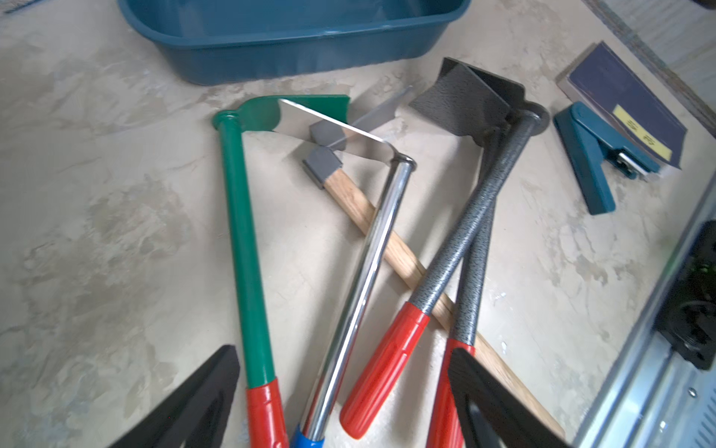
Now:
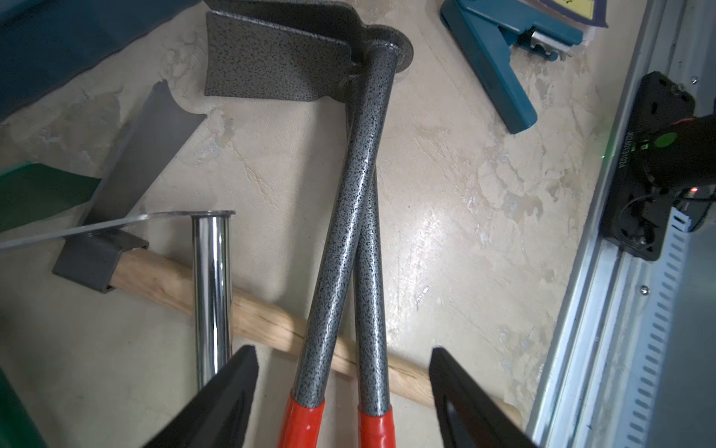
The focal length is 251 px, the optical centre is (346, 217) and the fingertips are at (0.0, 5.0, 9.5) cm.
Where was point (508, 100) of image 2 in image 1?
[595, 189]
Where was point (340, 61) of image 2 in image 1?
[497, 116]
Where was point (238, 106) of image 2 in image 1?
[413, 120]
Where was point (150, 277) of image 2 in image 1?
[348, 186]
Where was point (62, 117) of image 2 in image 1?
[319, 87]
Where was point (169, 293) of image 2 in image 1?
[355, 201]
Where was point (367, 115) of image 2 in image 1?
[508, 150]
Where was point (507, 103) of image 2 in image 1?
[593, 191]
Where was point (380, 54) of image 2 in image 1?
[529, 119]
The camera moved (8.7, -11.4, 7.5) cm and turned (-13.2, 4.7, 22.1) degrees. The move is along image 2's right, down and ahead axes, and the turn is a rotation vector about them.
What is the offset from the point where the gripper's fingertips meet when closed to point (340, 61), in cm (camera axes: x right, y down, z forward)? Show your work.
Match in image 1: (497, 116)
Lens distortion: small
Without the rotation = (497, 116) rotated by (13.2, -4.7, -22.1) degrees = (426, -7)
Shift in x = 426 - 340 = 86 px
Pixels from centre = 426 - 346 = 80 px
Depth = (focal length * move right - pixels from centre * move ahead) / shift = (251 * 8.7 - 80 * 7.5) / 86 = (2183.7 - 600) / 86 = 1583.7 / 86 = 18.4 cm
Right of the camera: about -0.4 cm
Down from the camera: about -10.7 cm
From the fingertips = (right, down, depth) - fingertips = (-0.4, -10.7, 18.4) - (0.0, 5.0, 9.5) = (-0.4, -15.7, 8.9) cm
Between the fingers? no
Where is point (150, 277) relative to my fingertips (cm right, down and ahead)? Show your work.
Match in image 1: (348, 186)
Lens distortion: small
Without the rotation = (348, 186) rotated by (13.2, -4.7, -22.1) degrees = (303, 131)
Shift in x = 303 - 150 = 153 px
Pixels from centre = 303 - 346 = -43 px
Depth = (focal length * move right - pixels from centre * move ahead) / shift = (251 * 8.7 - (-43) * 7.5) / 153 = (2183.7 - (-322.5)) / 153 = 2506.2 / 153 = 16.4 cm
Right of the camera: about -12.9 cm
Down from the camera: about 3.6 cm
From the fingertips = (right, down, depth) - fingertips = (-12.9, 3.6, 16.4) - (0.0, 5.0, 9.5) = (-12.9, -1.4, 6.9) cm
Between the fingers? no
